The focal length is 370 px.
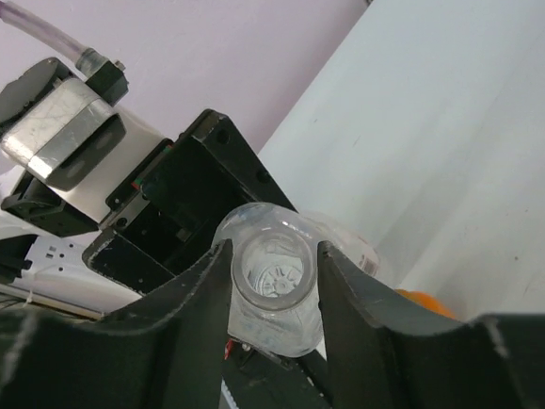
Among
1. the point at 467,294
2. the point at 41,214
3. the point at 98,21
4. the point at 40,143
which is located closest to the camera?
the point at 40,143

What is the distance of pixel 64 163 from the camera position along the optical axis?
163mm

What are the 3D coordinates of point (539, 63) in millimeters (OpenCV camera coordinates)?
(381, -200, 513)

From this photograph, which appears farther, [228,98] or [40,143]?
[228,98]

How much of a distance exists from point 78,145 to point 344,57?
78.4 centimetres

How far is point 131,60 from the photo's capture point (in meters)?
0.716

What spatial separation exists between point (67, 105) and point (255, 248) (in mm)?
100

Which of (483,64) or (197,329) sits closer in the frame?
(197,329)

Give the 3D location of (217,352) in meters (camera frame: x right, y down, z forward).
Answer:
(-0.016, 0.043, 0.106)

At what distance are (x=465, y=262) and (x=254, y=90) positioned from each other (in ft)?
1.992

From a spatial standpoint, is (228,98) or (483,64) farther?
(228,98)

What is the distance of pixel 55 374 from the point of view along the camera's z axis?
36 millimetres

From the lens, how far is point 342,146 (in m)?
0.701

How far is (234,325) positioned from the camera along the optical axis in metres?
0.174

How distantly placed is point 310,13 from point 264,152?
34.7cm

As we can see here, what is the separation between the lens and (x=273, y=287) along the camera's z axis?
151mm

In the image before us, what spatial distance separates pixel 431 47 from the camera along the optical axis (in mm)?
671

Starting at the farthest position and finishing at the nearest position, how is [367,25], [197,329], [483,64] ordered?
[367,25] > [483,64] > [197,329]

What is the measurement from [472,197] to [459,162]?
6.2 cm

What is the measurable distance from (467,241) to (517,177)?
0.103 m

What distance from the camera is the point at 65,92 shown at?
0.157 meters

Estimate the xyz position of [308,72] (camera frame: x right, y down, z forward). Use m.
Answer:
(0.090, -0.332, 0.922)

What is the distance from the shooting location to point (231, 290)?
137 millimetres
